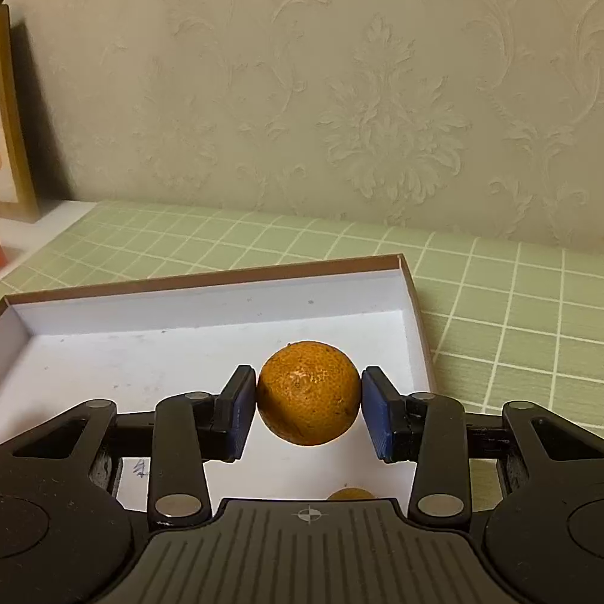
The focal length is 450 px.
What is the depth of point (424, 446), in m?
0.076
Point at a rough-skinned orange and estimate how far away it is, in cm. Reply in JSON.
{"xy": [308, 392], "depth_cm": 12.6}
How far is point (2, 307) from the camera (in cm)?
31.4
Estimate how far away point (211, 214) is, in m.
0.472
